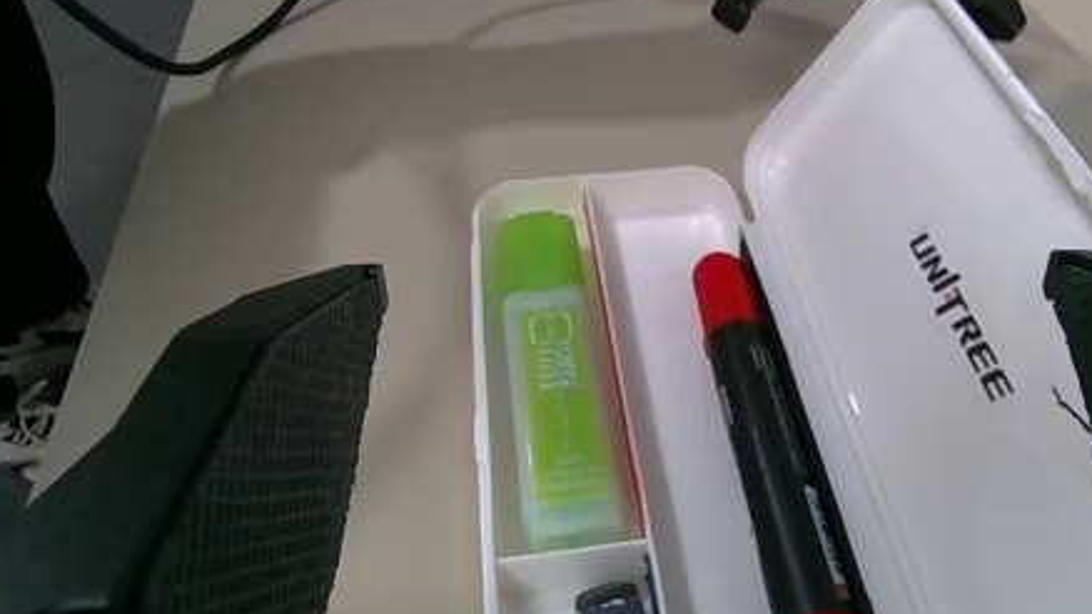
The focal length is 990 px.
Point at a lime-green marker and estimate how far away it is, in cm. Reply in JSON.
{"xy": [552, 395], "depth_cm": 25.5}
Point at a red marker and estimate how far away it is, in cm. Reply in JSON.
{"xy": [771, 453], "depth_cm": 24.2}
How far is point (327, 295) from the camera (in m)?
0.087
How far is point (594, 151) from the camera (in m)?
0.353
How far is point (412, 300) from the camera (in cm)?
30.1
